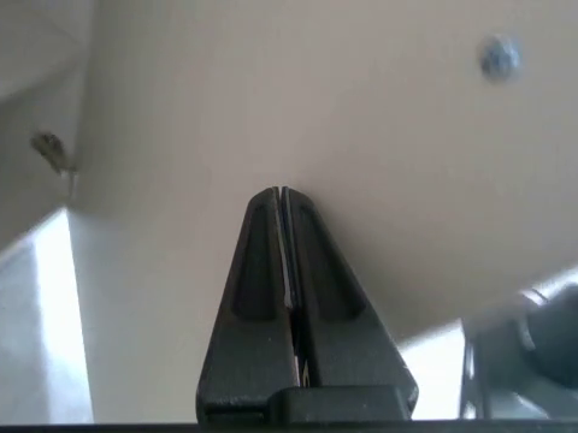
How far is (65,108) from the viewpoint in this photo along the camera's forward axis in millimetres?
420

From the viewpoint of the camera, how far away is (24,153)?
0.493m

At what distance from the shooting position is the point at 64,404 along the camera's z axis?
1.796ft

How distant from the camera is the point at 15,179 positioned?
525 millimetres

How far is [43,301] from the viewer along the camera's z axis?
0.601m

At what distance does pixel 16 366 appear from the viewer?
0.538 meters

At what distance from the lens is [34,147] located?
471mm

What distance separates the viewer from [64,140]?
17.75 inches
